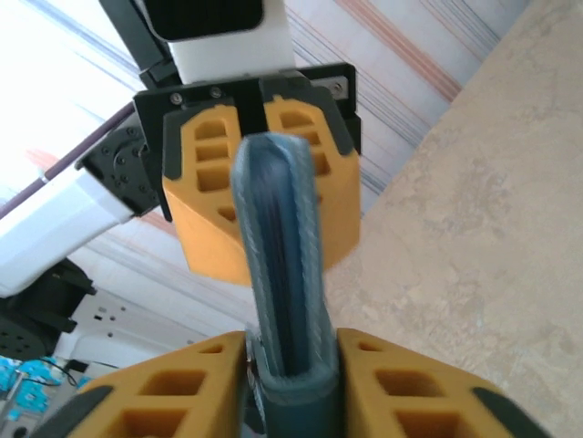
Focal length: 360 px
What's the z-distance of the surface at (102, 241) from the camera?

70.1 cm.

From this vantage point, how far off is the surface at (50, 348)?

35.0 cm.

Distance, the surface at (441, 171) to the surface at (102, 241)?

63.0 cm.

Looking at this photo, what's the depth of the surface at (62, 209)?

26.8 cm.

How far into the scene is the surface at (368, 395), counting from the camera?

6.2 cm.

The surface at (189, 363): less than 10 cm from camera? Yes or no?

Yes.

